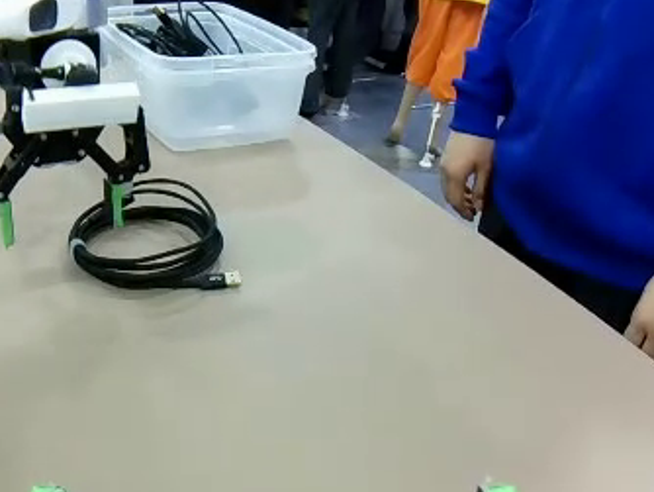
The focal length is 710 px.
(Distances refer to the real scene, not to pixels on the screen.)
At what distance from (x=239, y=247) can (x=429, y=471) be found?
0.291 meters

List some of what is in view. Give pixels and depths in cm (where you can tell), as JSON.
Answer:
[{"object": "bin", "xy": [216, 75], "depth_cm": 76.0}, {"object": "cable", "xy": [145, 238]}]

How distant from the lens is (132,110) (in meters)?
0.443

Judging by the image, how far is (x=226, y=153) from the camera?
82.5cm

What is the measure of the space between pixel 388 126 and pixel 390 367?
10.895ft

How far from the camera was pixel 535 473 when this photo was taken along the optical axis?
43.1cm

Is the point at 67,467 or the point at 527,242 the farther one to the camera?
the point at 527,242

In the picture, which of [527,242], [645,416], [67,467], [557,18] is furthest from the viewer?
[527,242]

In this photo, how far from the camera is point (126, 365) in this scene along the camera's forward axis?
47.7 cm

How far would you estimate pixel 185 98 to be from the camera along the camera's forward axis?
0.767m

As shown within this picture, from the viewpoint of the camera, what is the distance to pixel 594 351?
556 mm

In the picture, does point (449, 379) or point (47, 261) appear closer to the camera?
point (449, 379)

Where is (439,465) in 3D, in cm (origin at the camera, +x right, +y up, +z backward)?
(7.3, -13.7, -42.9)

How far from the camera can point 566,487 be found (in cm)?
42.2

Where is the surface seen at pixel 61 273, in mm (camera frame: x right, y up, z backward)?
(-224, -20, -569)

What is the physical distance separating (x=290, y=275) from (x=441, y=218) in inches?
8.08

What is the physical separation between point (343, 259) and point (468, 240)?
0.141 meters

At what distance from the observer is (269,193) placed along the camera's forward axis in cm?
74.2
